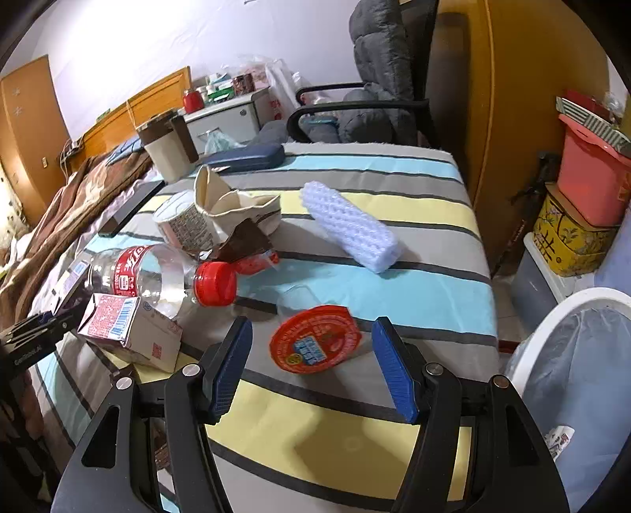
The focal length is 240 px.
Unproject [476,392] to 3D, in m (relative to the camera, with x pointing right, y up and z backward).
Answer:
(0.061, -0.048, -0.063)

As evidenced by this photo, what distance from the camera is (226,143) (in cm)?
76.0

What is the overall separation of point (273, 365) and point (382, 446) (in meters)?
0.080

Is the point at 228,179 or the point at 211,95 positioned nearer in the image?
the point at 228,179

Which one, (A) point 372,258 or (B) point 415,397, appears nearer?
(B) point 415,397

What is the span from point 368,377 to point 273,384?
55 mm

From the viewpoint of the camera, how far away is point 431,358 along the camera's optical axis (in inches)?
4.79

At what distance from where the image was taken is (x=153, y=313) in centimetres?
13.2

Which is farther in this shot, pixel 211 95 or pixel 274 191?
pixel 211 95

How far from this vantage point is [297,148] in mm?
370

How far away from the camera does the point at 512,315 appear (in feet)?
1.928

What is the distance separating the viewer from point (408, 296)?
15.3 centimetres

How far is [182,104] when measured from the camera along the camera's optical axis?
0.954 meters

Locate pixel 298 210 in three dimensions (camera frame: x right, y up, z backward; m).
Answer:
(-0.010, 0.053, -0.249)

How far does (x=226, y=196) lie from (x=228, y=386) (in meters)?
0.131

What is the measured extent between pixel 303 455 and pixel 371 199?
230 mm

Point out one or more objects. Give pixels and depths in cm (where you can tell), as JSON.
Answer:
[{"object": "red-lidded round tub", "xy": [316, 343], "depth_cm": 11.8}, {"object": "white foam net sleeve", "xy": [349, 225]}, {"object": "white bin", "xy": [552, 328]}]

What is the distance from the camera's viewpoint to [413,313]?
0.144 m
